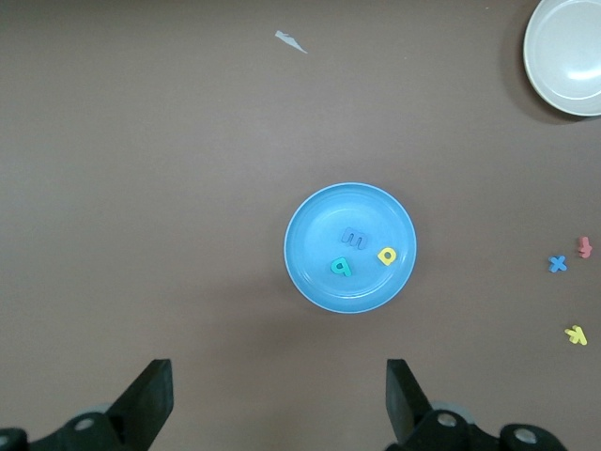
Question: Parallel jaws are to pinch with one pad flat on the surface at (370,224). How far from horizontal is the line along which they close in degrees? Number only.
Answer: 88

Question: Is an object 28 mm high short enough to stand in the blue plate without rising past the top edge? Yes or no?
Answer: no

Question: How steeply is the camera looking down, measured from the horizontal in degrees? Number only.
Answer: 85

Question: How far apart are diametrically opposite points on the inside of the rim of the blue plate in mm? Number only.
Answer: 185

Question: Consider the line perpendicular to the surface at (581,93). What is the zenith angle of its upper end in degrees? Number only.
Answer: 6

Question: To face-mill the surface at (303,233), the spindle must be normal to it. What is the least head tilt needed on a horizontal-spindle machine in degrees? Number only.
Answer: 68

